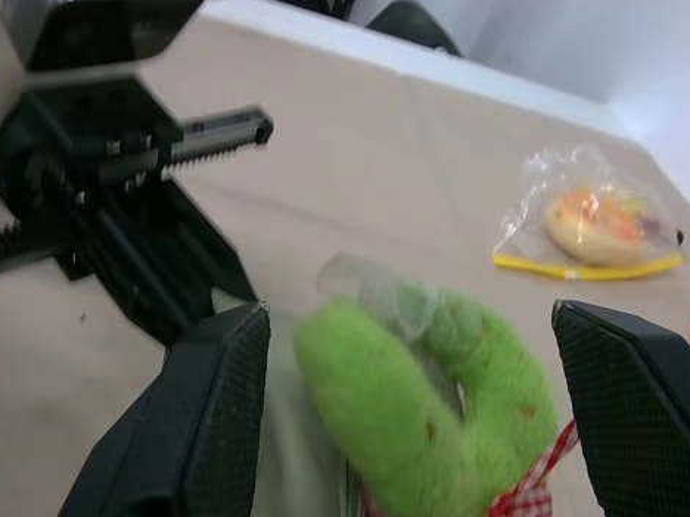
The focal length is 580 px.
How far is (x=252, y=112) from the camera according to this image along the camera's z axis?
19.9 cm

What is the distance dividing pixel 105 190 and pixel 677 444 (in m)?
0.146

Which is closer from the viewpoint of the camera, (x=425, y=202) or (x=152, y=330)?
(x=152, y=330)

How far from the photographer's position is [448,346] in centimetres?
13.9

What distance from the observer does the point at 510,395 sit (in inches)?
5.59

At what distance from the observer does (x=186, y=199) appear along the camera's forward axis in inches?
6.74

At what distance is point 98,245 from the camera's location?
160 mm

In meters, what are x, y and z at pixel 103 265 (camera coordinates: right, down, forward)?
(-0.066, 0.002, 0.160)

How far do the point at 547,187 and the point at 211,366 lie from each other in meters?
0.493

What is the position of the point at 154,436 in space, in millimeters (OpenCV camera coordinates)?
(-21, 20, 65)

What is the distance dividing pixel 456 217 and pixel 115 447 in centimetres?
46.3

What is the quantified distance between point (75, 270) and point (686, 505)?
18.1 centimetres

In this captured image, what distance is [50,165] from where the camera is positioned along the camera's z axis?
158 millimetres

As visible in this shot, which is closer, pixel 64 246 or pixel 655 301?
pixel 64 246

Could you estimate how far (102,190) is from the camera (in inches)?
6.30

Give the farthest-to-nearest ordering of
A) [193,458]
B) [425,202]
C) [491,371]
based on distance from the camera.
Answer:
[425,202], [491,371], [193,458]

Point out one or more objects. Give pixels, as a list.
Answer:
- keychain [425,411]

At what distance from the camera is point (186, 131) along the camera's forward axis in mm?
175
